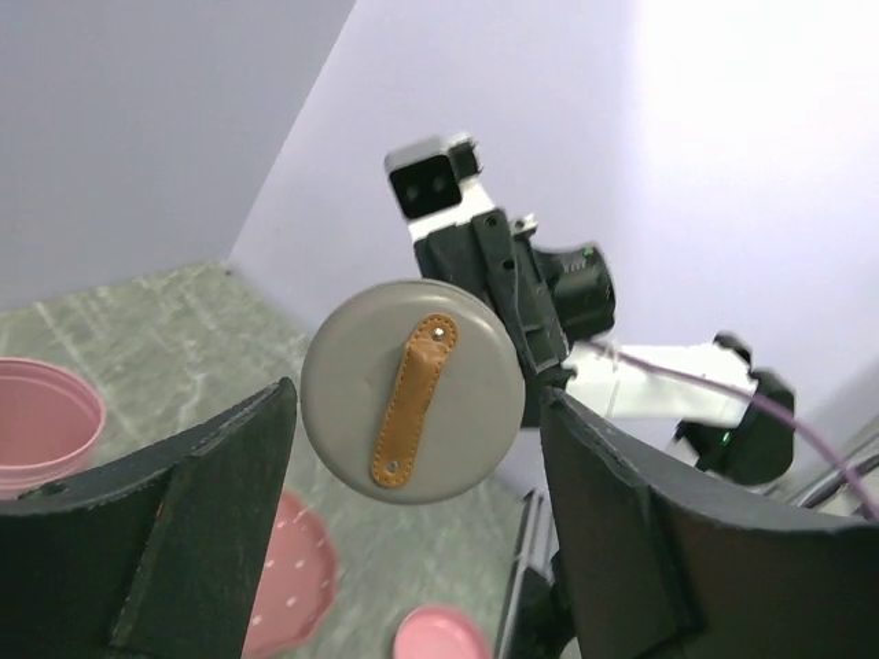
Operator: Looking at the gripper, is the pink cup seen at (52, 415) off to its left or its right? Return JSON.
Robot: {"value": "left"}
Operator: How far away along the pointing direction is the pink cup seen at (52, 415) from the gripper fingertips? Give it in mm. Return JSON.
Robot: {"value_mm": 136}
